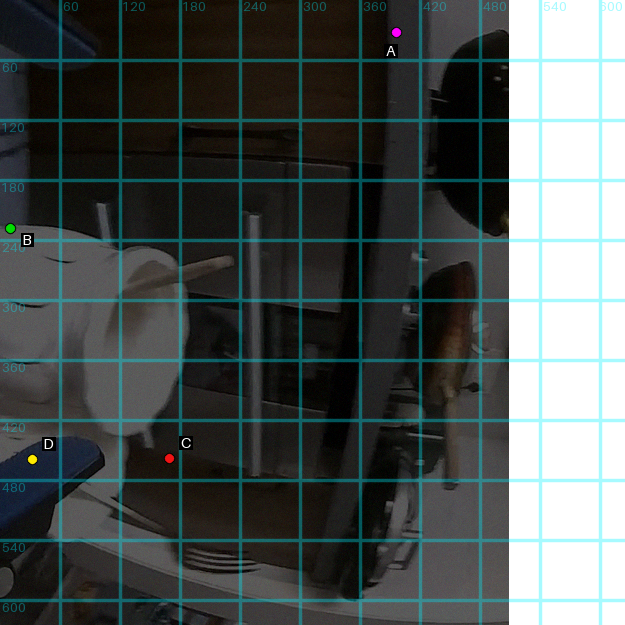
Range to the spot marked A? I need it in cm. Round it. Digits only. 37
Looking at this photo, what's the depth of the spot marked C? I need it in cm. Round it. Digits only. 92
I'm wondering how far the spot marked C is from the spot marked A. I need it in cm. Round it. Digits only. 86
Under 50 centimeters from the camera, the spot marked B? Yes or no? yes
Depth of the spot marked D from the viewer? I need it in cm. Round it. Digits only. 10
